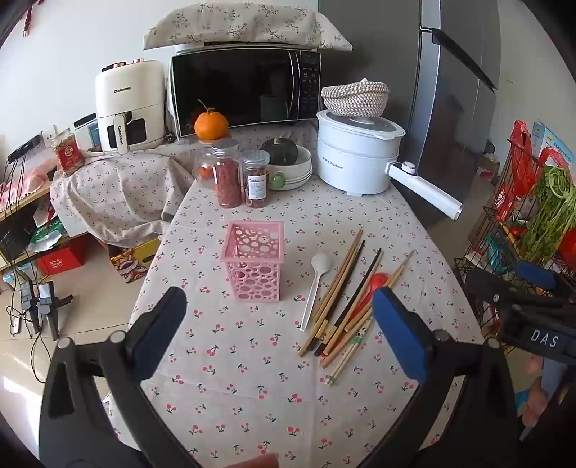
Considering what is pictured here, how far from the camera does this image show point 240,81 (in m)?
0.515

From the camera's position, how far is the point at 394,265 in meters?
0.372

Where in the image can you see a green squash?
(288, 162)

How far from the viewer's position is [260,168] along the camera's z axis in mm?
437

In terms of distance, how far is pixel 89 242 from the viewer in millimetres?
807

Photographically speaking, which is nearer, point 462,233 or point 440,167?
point 440,167

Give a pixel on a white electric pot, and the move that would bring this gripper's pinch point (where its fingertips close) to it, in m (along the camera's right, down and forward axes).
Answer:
(356, 151), offset (0.176, -0.202, 0.325)

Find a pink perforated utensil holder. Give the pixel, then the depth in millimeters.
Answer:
(255, 260), 257 millimeters

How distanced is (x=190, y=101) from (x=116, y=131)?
0.222 m

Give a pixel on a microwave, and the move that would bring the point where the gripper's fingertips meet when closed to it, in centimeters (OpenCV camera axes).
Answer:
(245, 86), offset (-9.2, -42.7, 40.0)

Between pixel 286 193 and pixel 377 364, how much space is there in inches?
16.74

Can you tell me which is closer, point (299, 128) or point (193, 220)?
point (193, 220)

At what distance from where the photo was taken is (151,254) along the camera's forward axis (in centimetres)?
67.5

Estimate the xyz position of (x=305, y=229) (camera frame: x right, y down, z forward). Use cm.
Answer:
(5.4, 0.6, 44.8)

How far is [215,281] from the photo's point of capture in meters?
0.346

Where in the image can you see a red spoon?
(374, 284)

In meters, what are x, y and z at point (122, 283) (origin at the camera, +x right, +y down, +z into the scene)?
(-0.587, 0.215, 0.668)

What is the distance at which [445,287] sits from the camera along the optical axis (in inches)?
12.41

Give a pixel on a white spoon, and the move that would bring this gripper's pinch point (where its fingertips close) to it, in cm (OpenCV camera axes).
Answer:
[316,284], offset (6.1, 5.9, 21.1)

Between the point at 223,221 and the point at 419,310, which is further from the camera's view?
the point at 223,221

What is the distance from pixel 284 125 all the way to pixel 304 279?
55.2cm

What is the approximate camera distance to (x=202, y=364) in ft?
0.781

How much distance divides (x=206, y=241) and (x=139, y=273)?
0.469 meters
